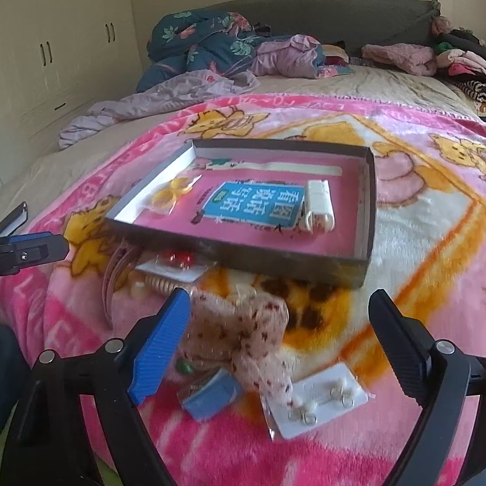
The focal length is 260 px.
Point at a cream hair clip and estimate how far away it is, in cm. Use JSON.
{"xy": [318, 204], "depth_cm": 25.2}
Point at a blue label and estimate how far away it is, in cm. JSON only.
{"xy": [256, 202], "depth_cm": 32.5}
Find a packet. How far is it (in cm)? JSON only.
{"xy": [177, 260], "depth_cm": 24.1}
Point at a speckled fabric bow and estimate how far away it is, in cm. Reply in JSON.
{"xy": [248, 328], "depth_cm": 15.5}
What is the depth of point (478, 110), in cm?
106.9
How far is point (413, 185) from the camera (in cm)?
34.3
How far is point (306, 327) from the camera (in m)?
0.21
